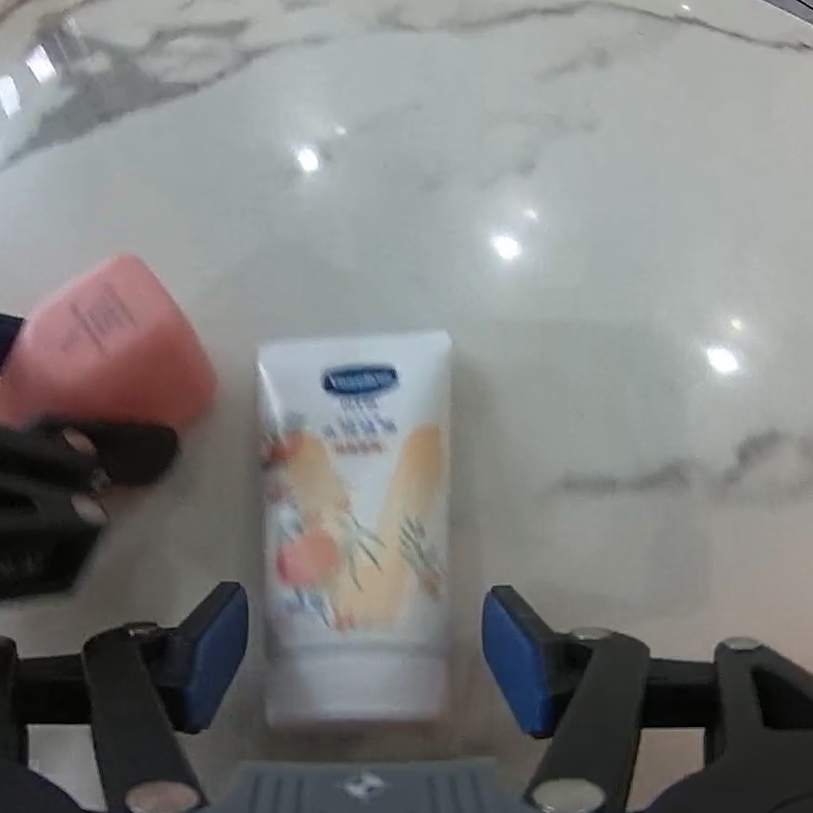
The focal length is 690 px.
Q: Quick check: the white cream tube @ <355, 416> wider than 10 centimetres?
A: No.
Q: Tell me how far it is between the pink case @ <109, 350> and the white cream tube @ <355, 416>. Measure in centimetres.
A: ~6.7 centimetres.
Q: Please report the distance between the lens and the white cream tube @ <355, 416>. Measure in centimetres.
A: ~16.2 centimetres.
